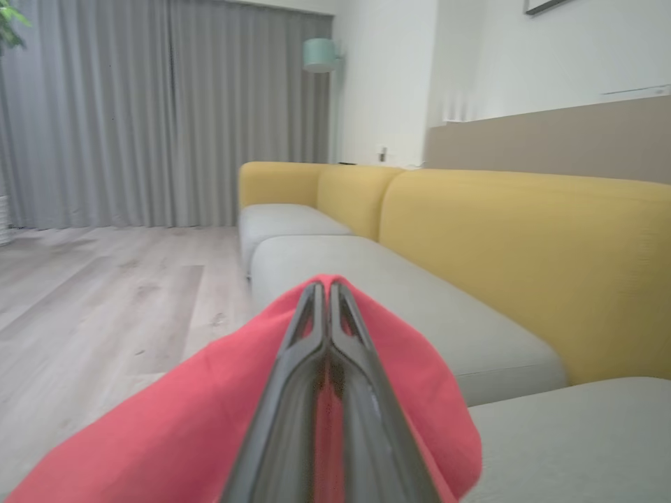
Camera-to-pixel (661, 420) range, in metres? 0.45
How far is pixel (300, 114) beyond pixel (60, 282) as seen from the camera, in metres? 1.67
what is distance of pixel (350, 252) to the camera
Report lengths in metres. 1.25
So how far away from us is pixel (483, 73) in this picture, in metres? 1.78
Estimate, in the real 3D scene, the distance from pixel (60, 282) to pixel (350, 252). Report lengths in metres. 1.61
